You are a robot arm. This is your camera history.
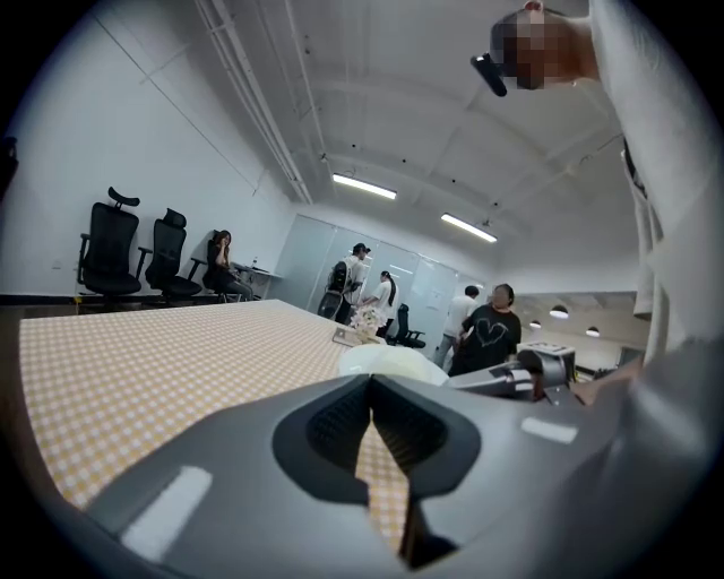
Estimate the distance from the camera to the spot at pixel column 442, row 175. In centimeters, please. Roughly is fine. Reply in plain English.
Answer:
From the look of it, the spot at pixel column 442, row 175 is 275 centimetres from the camera.
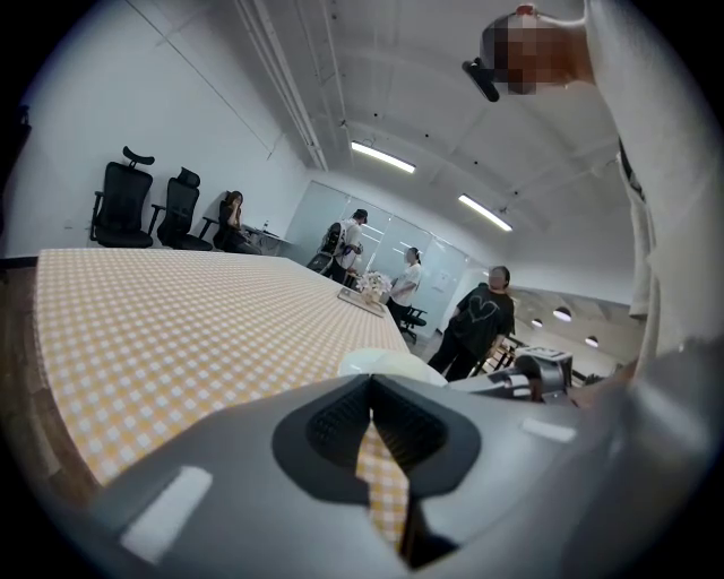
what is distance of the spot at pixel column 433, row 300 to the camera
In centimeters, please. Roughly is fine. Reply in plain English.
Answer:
The z-distance from the camera to the spot at pixel column 433, row 300 is 381 centimetres.
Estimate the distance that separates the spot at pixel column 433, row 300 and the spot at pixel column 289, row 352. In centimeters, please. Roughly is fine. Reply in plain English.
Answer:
The real-world distance between the spot at pixel column 433, row 300 and the spot at pixel column 289, row 352 is approximately 393 centimetres.
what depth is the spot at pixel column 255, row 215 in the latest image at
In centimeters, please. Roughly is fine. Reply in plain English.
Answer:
The depth at the spot at pixel column 255, row 215 in the latest image is 257 centimetres.
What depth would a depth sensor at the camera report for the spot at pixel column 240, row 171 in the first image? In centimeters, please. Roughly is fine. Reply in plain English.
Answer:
The z-distance from the camera to the spot at pixel column 240, row 171 in the first image is 193 centimetres.
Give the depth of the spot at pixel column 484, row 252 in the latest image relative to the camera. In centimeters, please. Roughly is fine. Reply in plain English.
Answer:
Seen from the camera, the spot at pixel column 484, row 252 in the latest image lies at a depth of 369 centimetres.
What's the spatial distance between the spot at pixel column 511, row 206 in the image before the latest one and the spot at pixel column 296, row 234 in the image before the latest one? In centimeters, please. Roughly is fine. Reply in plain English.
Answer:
Taking depth into account, the spot at pixel column 511, row 206 in the image before the latest one and the spot at pixel column 296, row 234 in the image before the latest one are 468 centimetres apart.
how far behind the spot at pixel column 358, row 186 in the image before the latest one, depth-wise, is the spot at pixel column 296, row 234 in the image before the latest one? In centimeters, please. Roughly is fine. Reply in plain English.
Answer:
The range offset of the spot at pixel column 296, row 234 in the image before the latest one beyond the spot at pixel column 358, row 186 in the image before the latest one is 97 centimetres.
